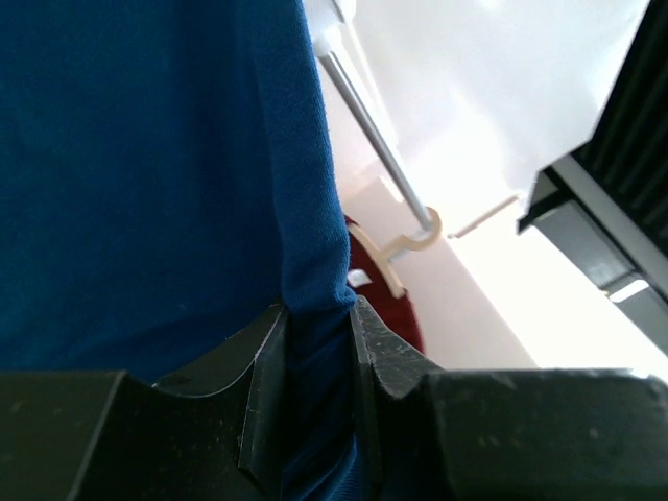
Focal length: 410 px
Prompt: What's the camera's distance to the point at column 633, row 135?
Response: 279.6 cm

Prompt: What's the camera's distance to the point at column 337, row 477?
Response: 12.7 cm

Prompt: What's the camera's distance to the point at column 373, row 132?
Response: 39.3 cm

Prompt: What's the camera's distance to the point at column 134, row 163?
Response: 15.7 cm

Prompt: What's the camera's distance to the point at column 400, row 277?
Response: 86.0 cm

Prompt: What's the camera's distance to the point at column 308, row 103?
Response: 11.5 cm

